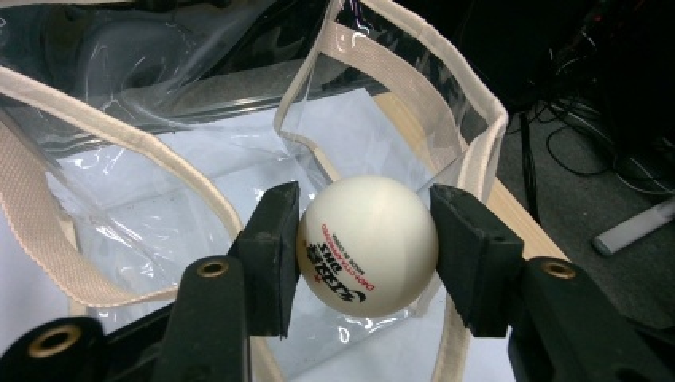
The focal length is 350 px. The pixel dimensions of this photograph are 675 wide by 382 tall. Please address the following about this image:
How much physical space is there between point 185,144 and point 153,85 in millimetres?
137

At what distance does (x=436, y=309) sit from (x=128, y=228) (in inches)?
11.15

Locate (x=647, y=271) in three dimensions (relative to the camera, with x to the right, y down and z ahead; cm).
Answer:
(102.6, 26.8, 113.7)

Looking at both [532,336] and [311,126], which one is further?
[311,126]

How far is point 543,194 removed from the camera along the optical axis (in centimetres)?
125.8

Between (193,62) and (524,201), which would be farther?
(524,201)

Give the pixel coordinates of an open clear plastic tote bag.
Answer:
[239, 150]

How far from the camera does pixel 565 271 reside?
67mm

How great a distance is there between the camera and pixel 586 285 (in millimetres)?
62

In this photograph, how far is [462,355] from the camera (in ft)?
0.384

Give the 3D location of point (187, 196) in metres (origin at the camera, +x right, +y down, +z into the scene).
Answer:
(-0.144, 0.006, 0.332)

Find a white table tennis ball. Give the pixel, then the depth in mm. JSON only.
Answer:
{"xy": [366, 242], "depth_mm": 84}

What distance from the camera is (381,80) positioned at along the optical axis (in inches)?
10.82

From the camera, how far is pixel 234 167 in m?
0.359

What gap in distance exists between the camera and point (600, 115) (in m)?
1.492

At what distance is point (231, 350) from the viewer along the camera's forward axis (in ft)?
0.163

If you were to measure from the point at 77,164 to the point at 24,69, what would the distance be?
0.656 ft

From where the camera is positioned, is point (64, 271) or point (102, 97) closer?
point (64, 271)

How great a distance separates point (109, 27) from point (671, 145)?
6.510ft
